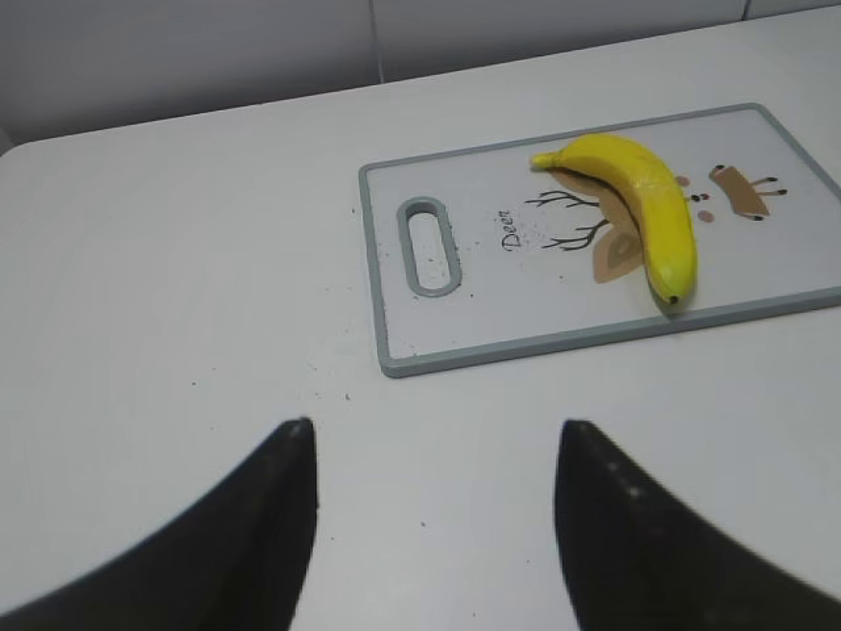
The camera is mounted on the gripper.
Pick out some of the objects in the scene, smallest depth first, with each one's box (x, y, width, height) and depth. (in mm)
yellow banana: [532, 134, 166, 170]; 454 mm
gray cutting board: [360, 104, 481, 273]; 487 mm

